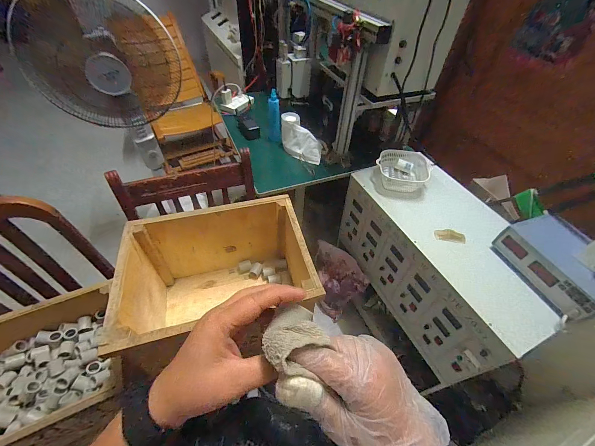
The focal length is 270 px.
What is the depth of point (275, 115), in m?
1.068
